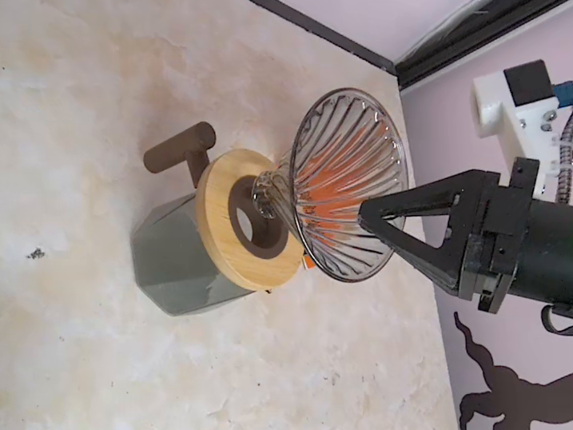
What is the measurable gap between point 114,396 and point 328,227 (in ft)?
0.66

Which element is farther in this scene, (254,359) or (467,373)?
(467,373)

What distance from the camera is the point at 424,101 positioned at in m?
0.92

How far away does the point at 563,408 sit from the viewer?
0.71 meters

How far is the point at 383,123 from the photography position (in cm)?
35.5

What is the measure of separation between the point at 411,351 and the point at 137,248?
1.357 feet

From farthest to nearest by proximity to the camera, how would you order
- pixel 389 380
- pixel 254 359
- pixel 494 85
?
pixel 389 380 → pixel 254 359 → pixel 494 85

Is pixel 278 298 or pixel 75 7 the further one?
pixel 278 298

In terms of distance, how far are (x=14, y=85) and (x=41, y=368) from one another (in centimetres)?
19.7

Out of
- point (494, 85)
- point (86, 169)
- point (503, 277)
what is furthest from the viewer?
point (86, 169)

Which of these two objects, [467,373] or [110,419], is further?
[467,373]

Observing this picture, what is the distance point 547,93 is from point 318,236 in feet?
0.55

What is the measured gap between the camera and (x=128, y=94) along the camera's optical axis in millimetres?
484

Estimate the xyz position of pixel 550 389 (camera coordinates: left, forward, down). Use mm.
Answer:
(-366, 730, 229)

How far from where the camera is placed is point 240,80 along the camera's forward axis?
1.961 feet

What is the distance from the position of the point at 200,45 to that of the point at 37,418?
0.37m

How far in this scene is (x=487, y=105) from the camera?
36.1 centimetres

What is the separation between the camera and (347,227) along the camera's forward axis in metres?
0.37

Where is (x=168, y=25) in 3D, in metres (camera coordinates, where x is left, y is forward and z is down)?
(0.115, 0.542, -0.167)

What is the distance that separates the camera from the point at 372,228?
1.185 ft

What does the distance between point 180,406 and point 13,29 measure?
0.30 meters

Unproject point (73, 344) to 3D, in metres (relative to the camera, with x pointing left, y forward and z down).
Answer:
(0.156, 0.381, 0.089)

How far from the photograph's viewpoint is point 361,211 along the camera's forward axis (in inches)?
14.46
